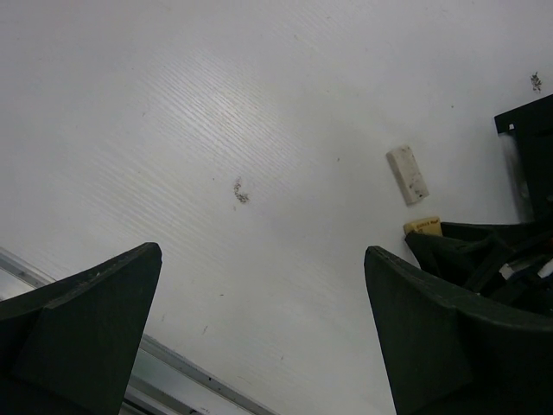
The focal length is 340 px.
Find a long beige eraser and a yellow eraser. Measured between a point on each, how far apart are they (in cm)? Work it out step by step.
Long beige eraser: at (402, 160), depth: about 31.8 cm
Yellow eraser: at (429, 225), depth: about 31.8 cm
Gap across the image: about 6.6 cm
Depth gap = 31.8 - 31.8 = 0.0 cm
Total distance = sqrt(gap across the image^2 + depth gap^2) = sqrt(6.6^2 + 0.0^2) = 6.6 cm
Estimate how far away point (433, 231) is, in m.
0.318
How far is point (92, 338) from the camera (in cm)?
9.5
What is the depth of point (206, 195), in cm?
28.7
